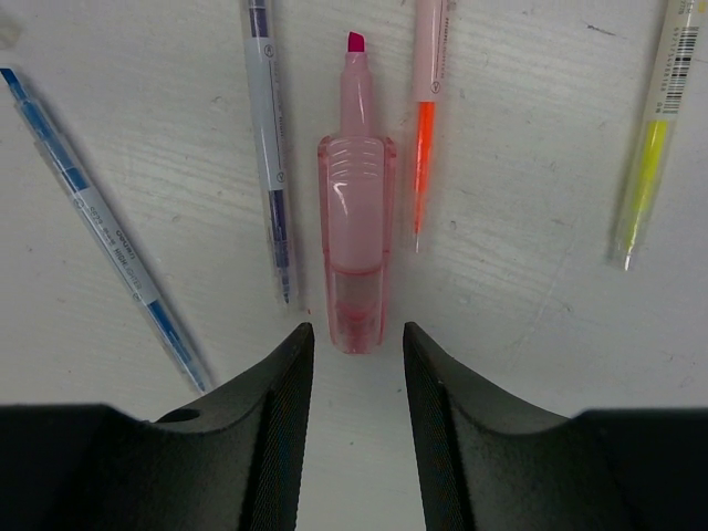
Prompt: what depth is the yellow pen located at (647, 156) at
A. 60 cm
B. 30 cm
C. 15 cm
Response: C

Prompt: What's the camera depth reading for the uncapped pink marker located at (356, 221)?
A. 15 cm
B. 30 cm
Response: A

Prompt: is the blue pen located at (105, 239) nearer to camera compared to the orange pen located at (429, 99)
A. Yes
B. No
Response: B

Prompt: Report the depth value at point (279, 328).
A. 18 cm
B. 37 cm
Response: A

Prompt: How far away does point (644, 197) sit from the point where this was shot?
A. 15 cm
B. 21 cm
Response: A

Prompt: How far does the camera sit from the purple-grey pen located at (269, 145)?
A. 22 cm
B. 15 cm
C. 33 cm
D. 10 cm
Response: B

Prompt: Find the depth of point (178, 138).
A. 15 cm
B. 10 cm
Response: A

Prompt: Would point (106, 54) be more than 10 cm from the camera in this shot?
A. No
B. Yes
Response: B

